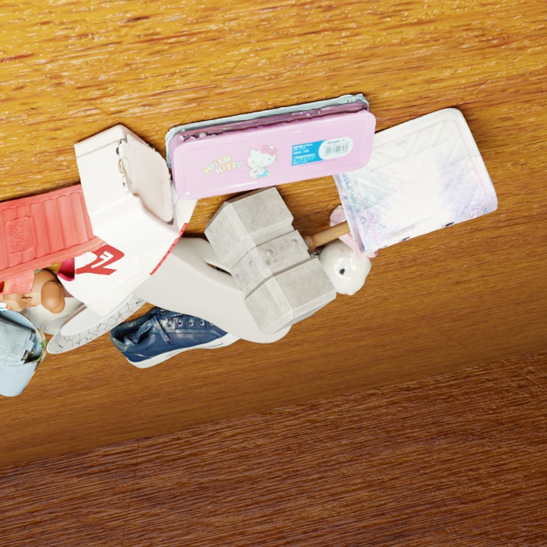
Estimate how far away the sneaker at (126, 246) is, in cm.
81.6
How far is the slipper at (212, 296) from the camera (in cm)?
94.3
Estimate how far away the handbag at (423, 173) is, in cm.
80.4
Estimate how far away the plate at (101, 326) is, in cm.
104.1
